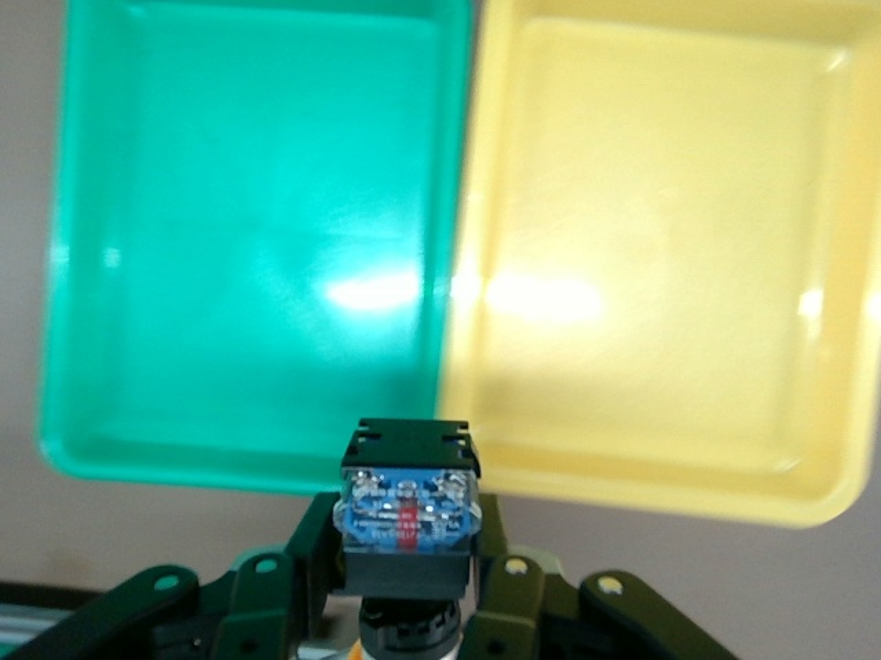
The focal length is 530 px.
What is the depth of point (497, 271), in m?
0.351
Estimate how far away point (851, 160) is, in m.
0.338
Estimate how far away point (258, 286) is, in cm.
35.3
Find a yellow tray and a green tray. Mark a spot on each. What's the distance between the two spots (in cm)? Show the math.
Yellow tray: pixel (662, 344), depth ≈ 35.1 cm
Green tray: pixel (258, 186), depth ≈ 35.2 cm
Offset in the image plane ≈ 28.8 cm
Depth offset = 35.2 - 35.1 = 0.1 cm
Distance = √(offset in the image plane² + depth offset²) = √(28.8² + 0.1²) = 28.8 cm
